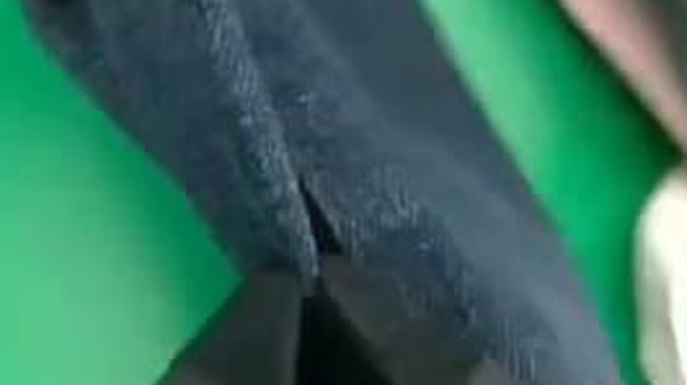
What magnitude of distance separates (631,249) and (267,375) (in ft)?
0.722

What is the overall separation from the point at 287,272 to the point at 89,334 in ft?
0.443

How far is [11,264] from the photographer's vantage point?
206mm

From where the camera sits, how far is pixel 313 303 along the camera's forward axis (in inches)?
3.80

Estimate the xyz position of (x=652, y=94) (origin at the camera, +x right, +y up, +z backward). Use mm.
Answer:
(81, 27, -237)

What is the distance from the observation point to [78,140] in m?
0.205

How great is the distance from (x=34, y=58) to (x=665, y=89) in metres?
0.164

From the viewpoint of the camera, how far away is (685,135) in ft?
0.787

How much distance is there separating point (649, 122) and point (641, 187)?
0.020 m

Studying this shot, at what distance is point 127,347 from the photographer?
8.74 inches

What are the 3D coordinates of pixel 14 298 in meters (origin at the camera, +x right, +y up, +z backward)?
(-0.085, -0.027, -0.208)

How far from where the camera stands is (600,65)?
0.823 feet

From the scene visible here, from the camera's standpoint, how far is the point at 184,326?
0.227m

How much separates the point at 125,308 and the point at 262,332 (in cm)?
15.1

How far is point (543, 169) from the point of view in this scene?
252mm

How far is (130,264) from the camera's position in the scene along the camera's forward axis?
0.217 metres

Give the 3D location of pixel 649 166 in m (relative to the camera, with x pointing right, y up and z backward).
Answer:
(0.090, 0.008, -0.265)
